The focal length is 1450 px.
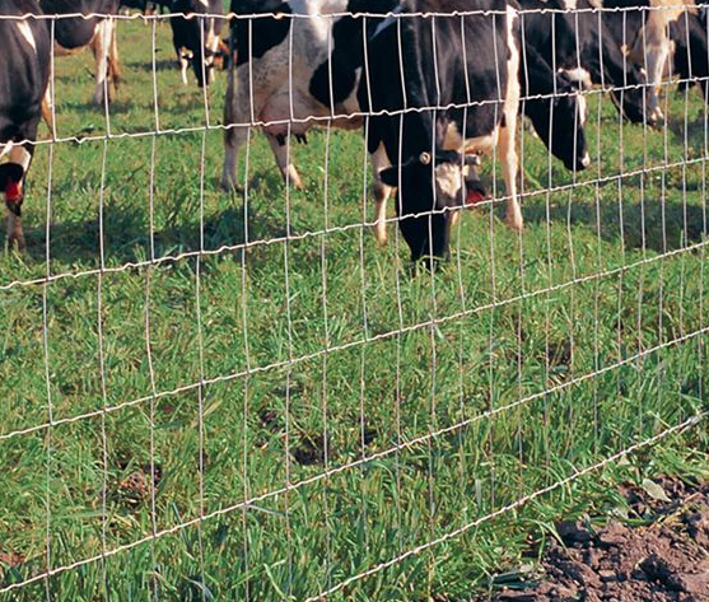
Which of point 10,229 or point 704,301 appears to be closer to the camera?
point 704,301

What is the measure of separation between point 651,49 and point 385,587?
11.0 m

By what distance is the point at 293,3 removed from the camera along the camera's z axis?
9751mm

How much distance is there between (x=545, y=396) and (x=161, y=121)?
9934 millimetres

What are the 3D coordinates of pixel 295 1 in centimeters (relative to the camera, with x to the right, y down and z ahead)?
(-40, -202, 974)

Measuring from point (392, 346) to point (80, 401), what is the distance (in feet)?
3.92

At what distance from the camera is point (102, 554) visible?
10.8 ft

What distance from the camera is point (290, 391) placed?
215 inches

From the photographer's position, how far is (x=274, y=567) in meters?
3.67

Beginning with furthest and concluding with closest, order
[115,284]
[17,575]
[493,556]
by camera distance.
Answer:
[115,284]
[493,556]
[17,575]

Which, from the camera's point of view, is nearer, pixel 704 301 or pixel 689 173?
pixel 704 301

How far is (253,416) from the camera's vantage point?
5109 mm

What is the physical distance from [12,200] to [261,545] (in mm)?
4231

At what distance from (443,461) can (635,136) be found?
9116 millimetres

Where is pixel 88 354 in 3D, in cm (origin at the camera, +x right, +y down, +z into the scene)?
(-105, 21, 570)

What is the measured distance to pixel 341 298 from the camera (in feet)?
21.5

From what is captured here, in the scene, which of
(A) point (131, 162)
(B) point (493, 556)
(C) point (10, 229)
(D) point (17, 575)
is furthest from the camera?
(A) point (131, 162)

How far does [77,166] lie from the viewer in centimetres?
1009

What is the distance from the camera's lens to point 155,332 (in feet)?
19.8

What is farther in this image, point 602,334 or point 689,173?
point 689,173

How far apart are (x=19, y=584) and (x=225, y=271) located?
165 inches

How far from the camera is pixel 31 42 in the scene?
28.7 ft

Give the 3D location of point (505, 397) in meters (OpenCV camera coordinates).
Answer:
(0.52, 0.34, 5.01)
